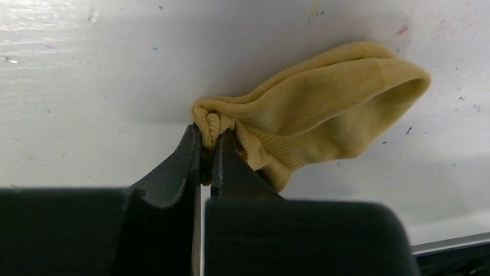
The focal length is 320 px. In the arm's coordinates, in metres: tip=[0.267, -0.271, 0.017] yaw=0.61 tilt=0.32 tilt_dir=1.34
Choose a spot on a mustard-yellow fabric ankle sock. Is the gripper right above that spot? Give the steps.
Mustard-yellow fabric ankle sock: pixel (319, 112)
Going straight down, the gripper lands at: (209, 119)
Error right in the image ≈ 0.041 m
Error up in the image ≈ 0.020 m
Image right, in the arm's axes = (cos(yaw), sin(yaw)) = (cos(0.61), sin(0.61)) = (0.820, 0.573)
Image up, in the arm's axes = (-sin(yaw), cos(yaw)) = (-0.573, 0.820)
Move = error right × image right + error up × image up = 0.041 × (0.820, 0.573) + 0.020 × (-0.573, 0.820) = (0.022, 0.040) m
Target = tip + move = (0.267, -0.271) + (0.022, 0.040) = (0.289, -0.231) m
Distance to move = √(0.022² + 0.040²) = 0.046 m
Lined up (within 0.02 m)? 0.046 ≥ 0.02, so no
